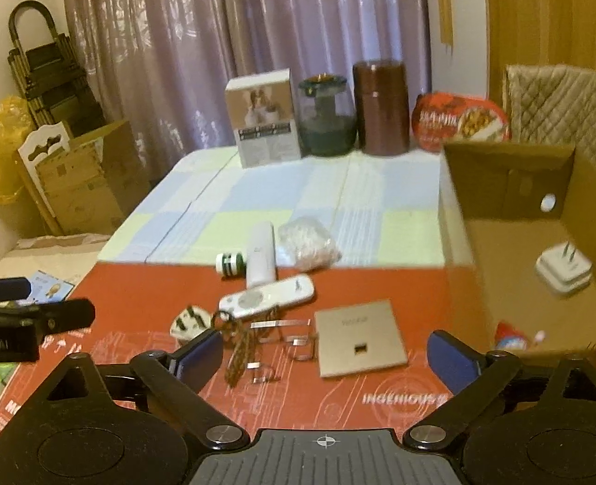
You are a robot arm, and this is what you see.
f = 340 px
**farther from camera: pixel <336, 71> than pixel <589, 376>?
(A) No (B) Yes**
(B) Yes

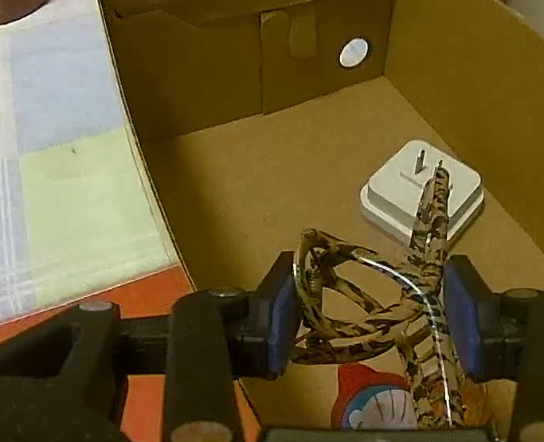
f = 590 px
**farther from camera: pixel <17, 33> than pixel <352, 163>?
(A) Yes (B) No**
(A) Yes

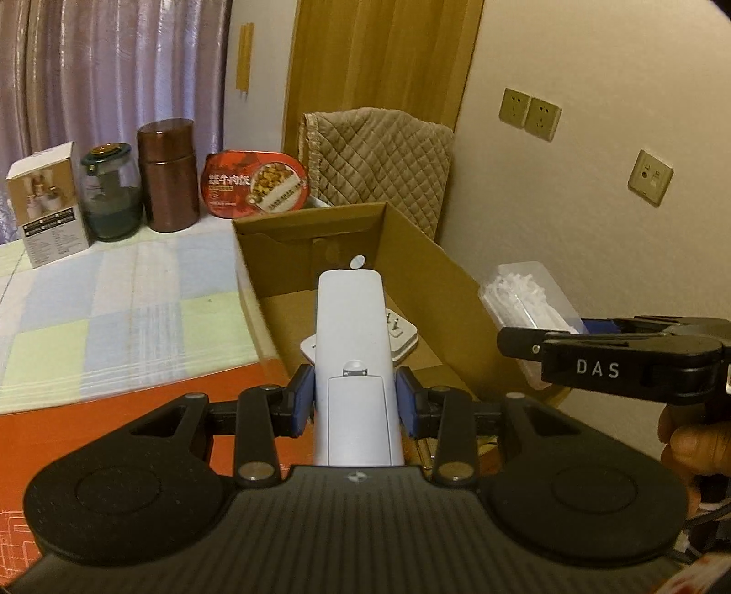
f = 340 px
**farther from camera: pixel <288, 289> than pixel <173, 394>?
(A) No (B) Yes**
(B) Yes

